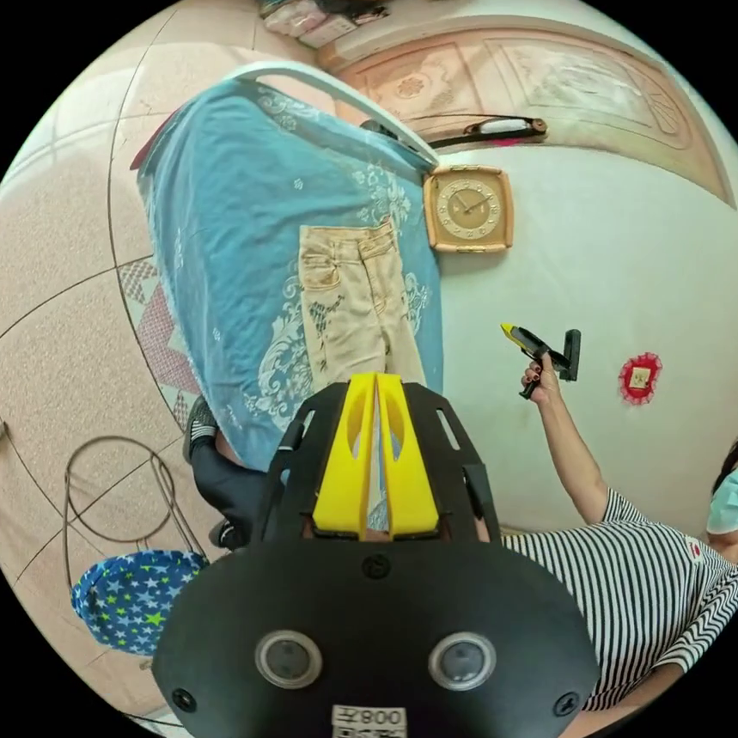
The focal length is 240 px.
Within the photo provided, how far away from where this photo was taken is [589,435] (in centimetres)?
111.2

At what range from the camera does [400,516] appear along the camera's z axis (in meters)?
0.060

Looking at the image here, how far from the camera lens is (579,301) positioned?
926 millimetres

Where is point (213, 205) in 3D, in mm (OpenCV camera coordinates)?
(-288, -306, 336)

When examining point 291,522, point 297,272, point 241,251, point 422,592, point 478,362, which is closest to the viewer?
point 422,592

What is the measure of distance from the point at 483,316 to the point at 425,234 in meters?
0.545

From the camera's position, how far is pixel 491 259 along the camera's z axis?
1096mm

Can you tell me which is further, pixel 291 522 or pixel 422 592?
pixel 291 522

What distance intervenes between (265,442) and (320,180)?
70.1 centimetres

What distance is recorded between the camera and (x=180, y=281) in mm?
426

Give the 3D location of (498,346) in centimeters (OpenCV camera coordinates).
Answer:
(73.9, -13.6, 126.2)

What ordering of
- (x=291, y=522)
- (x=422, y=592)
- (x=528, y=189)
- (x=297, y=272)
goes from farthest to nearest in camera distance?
(x=528, y=189), (x=297, y=272), (x=291, y=522), (x=422, y=592)

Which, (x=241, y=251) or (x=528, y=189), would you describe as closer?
(x=241, y=251)

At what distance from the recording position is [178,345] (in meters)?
0.788

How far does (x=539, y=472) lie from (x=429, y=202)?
1.865 metres

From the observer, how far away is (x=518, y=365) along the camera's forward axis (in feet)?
4.059

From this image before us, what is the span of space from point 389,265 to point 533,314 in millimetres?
859

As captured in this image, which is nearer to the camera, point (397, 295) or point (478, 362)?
point (397, 295)

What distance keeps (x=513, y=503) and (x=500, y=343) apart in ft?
4.584

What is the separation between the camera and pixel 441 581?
40mm

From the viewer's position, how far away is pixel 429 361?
1.265 metres

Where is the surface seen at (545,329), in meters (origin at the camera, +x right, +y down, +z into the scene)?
(0.940, -0.226, 1.083)

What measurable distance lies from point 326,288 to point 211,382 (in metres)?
0.371
